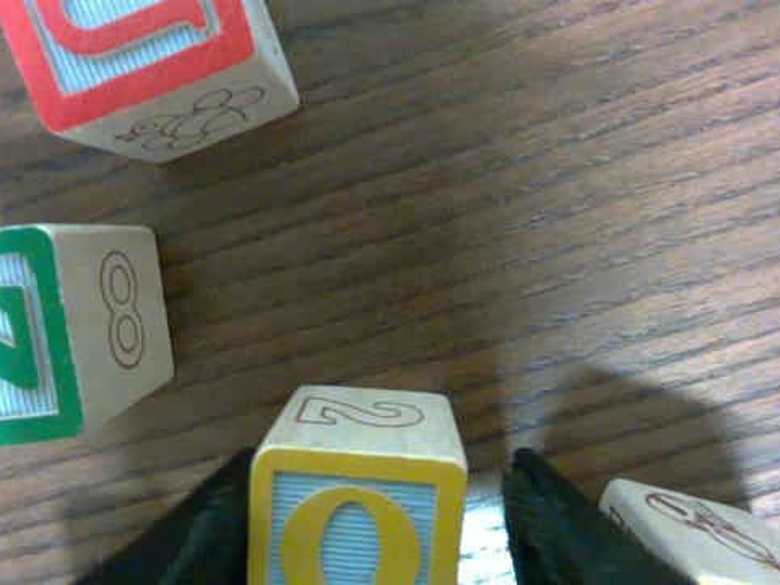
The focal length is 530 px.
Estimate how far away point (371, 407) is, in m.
0.089
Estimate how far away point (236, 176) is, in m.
0.097
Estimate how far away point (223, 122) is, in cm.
8.6
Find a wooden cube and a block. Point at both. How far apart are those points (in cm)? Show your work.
Wooden cube: pixel (706, 537), depth ≈ 8.1 cm
Block: pixel (359, 463), depth ≈ 7.0 cm
Difference across the image ≈ 5.5 cm
Depth difference = 8.1 - 7.0 = 1.1 cm
Total distance = √(difference across the image² + depth difference²) = √(5.5² + 1.1²) = 5.6 cm
